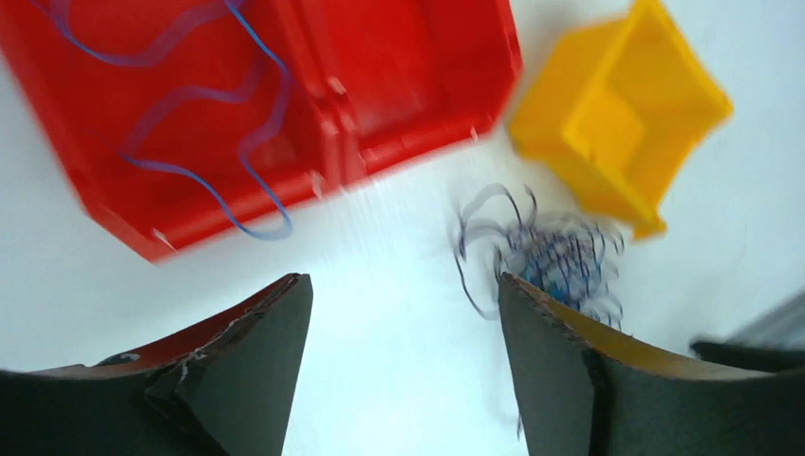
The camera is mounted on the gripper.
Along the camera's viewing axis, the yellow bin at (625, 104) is 15.1 inches out.
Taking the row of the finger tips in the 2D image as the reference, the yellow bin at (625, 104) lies above it.
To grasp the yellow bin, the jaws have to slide right.
